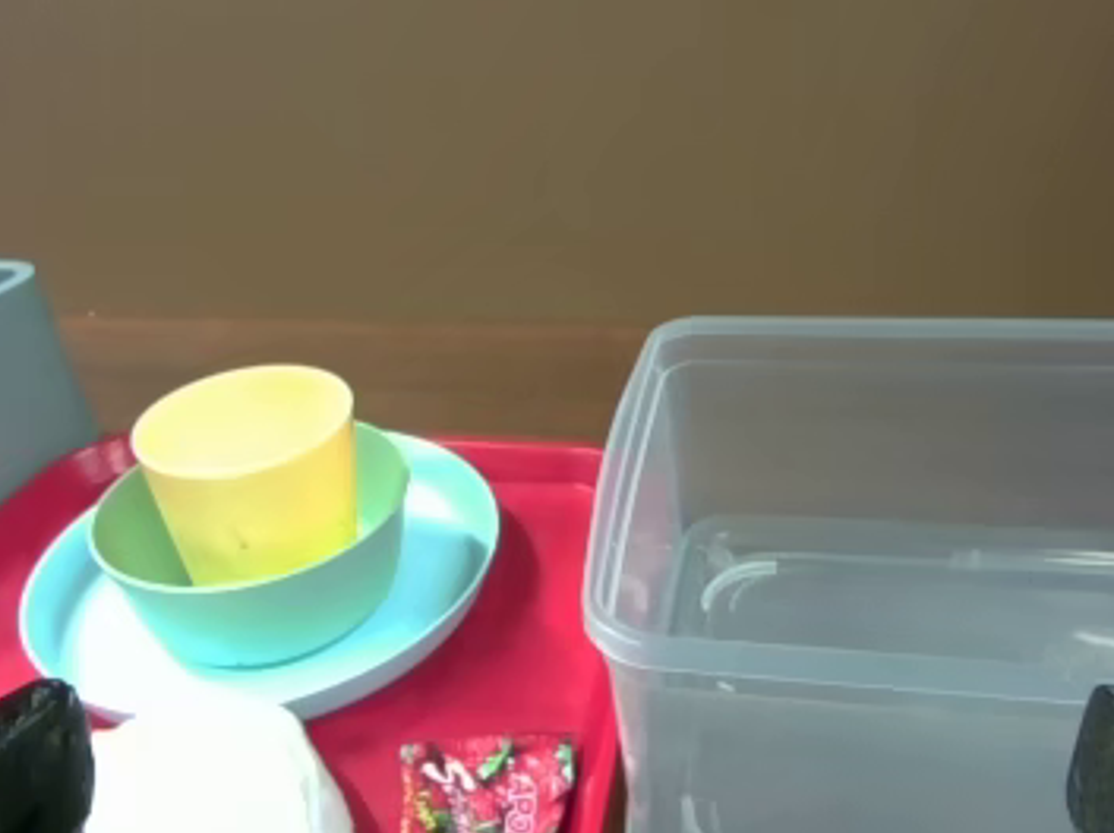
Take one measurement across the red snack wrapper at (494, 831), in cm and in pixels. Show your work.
Physical size ≈ 4.5 cm
Edge pixels: (402, 831), (557, 831)
Size in the image = 557 - 402 = 155 px
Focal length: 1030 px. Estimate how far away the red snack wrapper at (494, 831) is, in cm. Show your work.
Depth = focal length · physical size / size in the image = 1030 · 4.5 / 155 = 29.9 cm
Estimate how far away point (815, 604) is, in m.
0.381
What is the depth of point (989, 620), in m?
0.369
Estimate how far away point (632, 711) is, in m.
0.248
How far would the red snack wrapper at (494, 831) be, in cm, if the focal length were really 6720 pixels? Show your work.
Depth = focal length · physical size / size in the image = 6720 · 4.5 / 155 = 195.1 cm
